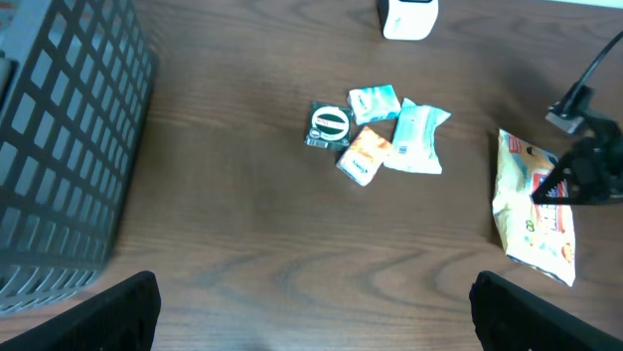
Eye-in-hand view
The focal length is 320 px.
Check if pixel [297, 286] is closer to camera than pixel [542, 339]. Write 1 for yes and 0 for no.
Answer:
0
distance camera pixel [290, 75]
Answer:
about 52.8 centimeters
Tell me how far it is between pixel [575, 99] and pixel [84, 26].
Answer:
about 50.6 centimeters
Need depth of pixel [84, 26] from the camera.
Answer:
about 26.8 centimeters
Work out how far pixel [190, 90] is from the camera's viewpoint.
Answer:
about 49.4 centimeters
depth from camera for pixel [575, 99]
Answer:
about 36.8 centimeters
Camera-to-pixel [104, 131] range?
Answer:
about 32.3 centimeters
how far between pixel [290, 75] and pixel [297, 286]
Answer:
about 32.8 centimeters
